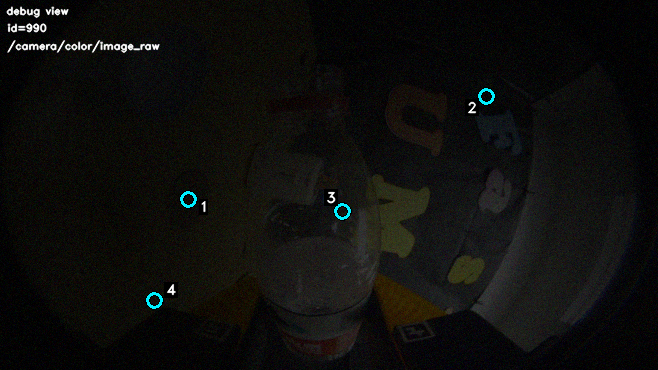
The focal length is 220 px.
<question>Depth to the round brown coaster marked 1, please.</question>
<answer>0.334 meters</answer>
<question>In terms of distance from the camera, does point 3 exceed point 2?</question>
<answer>nope</answer>
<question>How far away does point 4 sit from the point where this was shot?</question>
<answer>0.239 meters</answer>
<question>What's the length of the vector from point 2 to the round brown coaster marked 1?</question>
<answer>1.388 meters</answer>
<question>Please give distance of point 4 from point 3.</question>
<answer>0.420 meters</answer>
